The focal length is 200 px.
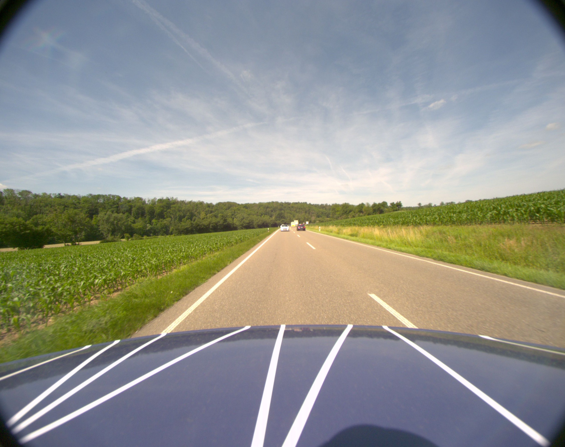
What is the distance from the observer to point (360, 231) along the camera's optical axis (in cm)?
2333

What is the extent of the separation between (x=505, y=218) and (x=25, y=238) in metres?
99.2

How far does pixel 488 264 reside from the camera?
6.47m

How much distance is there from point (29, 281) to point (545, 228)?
21.7 metres

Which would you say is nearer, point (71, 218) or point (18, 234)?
point (18, 234)

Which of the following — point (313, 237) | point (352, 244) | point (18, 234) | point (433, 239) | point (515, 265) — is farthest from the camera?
point (18, 234)

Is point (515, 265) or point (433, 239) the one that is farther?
point (433, 239)

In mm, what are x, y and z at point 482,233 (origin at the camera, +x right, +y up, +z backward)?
(9623, -385, -9613)

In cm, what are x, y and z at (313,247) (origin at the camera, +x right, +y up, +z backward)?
(206, -149, -1367)

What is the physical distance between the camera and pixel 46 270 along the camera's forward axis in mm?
10352

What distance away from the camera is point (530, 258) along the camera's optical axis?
6.83m

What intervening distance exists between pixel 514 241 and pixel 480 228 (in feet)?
9.19

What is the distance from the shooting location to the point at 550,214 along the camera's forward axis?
9.23 meters

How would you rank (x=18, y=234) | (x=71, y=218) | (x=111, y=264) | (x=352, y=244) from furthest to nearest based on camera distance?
(x=71, y=218), (x=18, y=234), (x=352, y=244), (x=111, y=264)

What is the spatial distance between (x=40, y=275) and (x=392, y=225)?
26.1 m

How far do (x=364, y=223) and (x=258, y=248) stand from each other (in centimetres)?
2066

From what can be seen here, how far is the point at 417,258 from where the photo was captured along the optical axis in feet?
29.0

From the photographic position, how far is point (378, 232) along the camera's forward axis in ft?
63.0

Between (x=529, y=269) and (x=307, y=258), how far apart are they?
24.3 feet

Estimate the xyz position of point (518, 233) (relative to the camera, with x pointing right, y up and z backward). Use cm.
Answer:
(998, -33, -845)

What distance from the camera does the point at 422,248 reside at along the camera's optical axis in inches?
438

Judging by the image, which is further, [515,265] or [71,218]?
[71,218]

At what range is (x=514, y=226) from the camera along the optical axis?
34.7 feet
